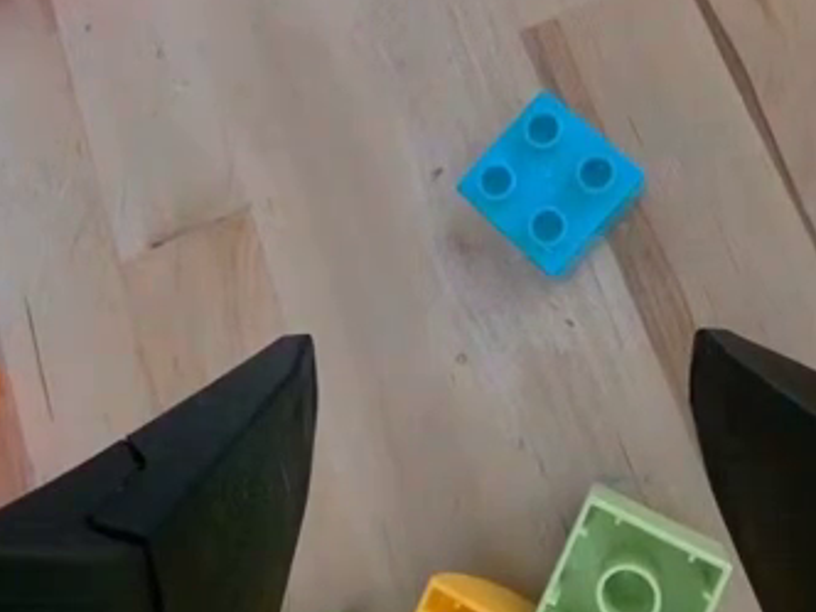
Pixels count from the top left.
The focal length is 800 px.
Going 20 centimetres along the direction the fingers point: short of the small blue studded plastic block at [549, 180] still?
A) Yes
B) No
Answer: B)
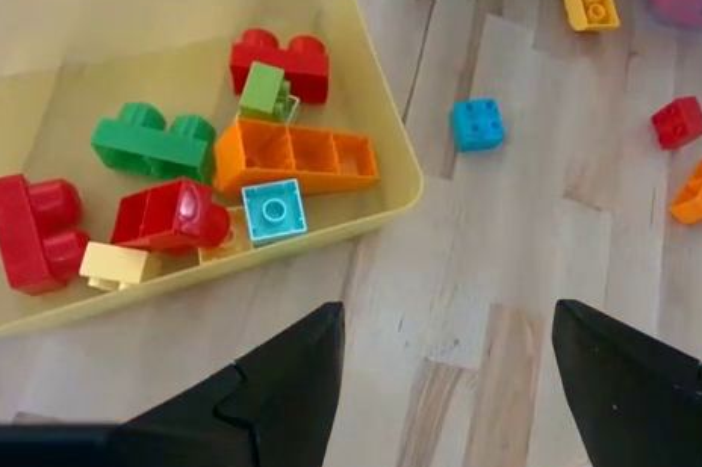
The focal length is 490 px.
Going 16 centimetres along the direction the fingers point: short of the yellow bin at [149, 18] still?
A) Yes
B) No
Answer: A)
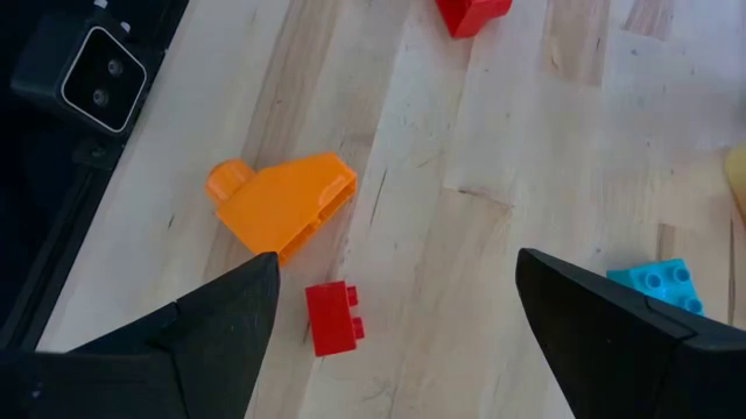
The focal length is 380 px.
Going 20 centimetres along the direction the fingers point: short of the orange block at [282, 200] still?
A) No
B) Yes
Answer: A)
